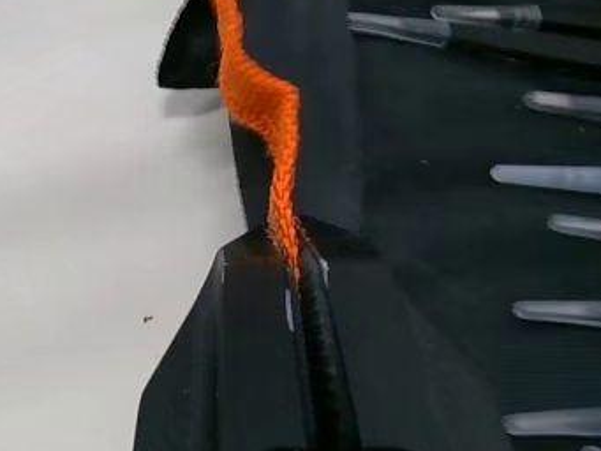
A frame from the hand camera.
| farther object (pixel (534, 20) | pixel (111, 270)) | pixel (534, 20) |
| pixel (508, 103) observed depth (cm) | 16.7 |
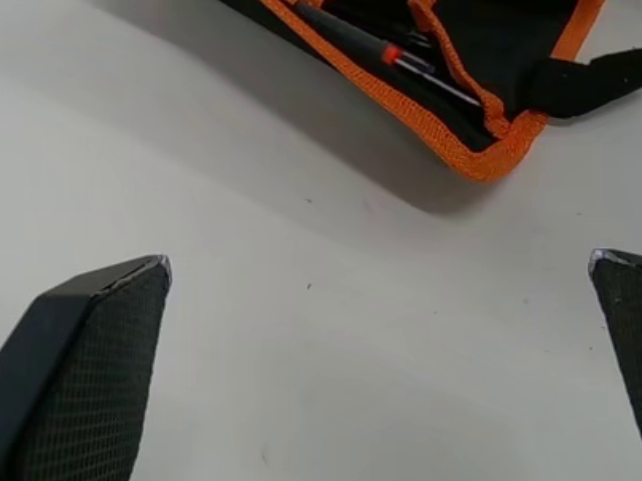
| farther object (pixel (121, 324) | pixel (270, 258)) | pixel (270, 258) |
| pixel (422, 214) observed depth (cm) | 18.7 |
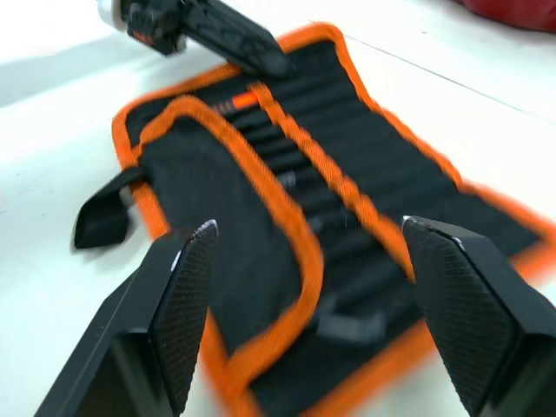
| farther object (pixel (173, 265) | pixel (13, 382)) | pixel (13, 382) |
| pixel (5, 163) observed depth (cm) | 19.6 |
